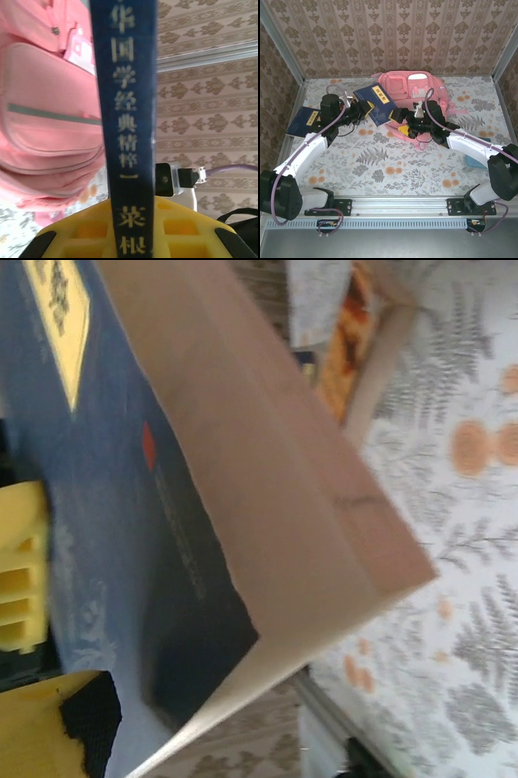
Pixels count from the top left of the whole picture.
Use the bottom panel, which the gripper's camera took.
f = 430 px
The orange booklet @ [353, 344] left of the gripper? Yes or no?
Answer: No
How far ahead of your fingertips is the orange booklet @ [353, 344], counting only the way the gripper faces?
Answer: 36.5 centimeters
